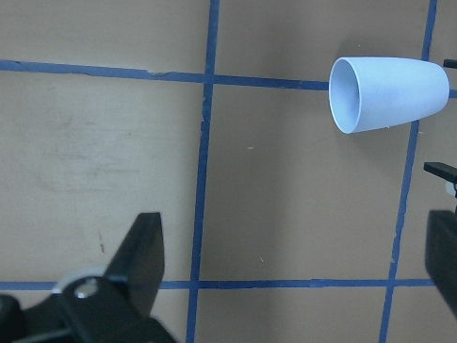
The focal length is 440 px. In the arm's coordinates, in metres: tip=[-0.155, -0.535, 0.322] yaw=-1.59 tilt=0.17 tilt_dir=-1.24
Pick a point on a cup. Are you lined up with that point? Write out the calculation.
Cup: at (377, 92)
Going straight down, the gripper lands at: (233, 107)
Gap right in the picture ≈ 0.131 m
Gap up in the picture ≈ 0.020 m
Picture right, in the arm's axes = (cos(yaw), sin(yaw)) = (cos(-1.59), sin(-1.59)) = (-0.019, -1.000)
Picture up, in the arm's axes = (-sin(yaw), cos(yaw)) = (1.000, -0.019)
Move = gap right × picture right + gap up × picture up = 0.131 × (-0.019, -1.000) + 0.020 × (1.000, -0.019) = (0.018, -0.131) m
Target = tip + move = (-0.155, -0.535) + (0.018, -0.131) = (-0.137, -0.666) m
Length of the move = √(0.018² + (-0.131)²) = 0.132 m
Lined up (within 0.02 m)? 0.132 ≥ 0.02, so no
